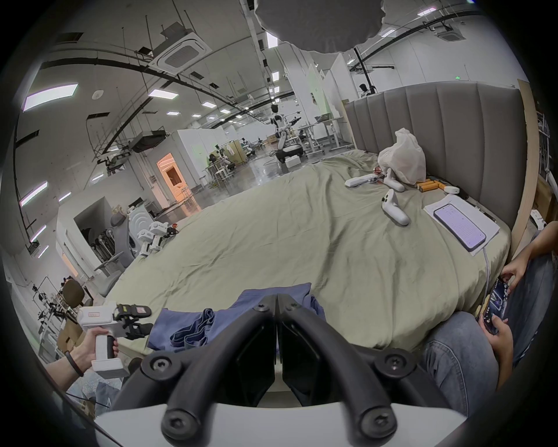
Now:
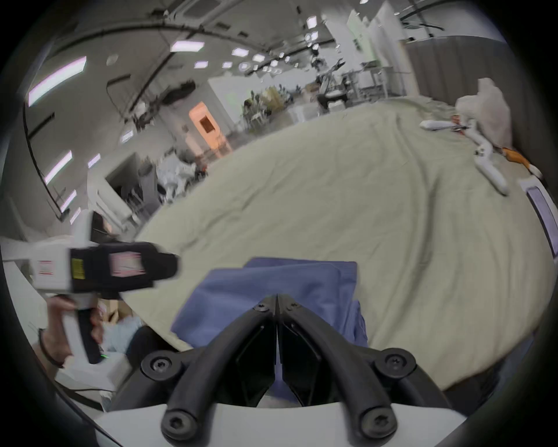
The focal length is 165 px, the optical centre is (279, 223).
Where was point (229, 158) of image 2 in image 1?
[197, 218]
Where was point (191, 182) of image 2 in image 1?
[164, 239]
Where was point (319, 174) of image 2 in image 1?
[264, 237]
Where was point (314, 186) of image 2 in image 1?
[260, 246]
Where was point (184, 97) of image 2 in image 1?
[154, 146]
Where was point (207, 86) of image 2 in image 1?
[176, 137]
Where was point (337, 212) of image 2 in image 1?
[273, 263]
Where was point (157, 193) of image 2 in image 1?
[129, 245]
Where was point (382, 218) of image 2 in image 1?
[299, 264]
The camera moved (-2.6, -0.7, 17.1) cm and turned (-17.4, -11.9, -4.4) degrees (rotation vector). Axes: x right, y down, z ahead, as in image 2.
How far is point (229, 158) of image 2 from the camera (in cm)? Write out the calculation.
Match in image 1: (197, 218)
Lens distortion: too large to triangulate
Depth by eye: about 99.5 cm
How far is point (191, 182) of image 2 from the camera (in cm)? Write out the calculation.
Match in image 1: (164, 239)
Lens distortion: too large to triangulate
Depth by eye: about 96.1 cm
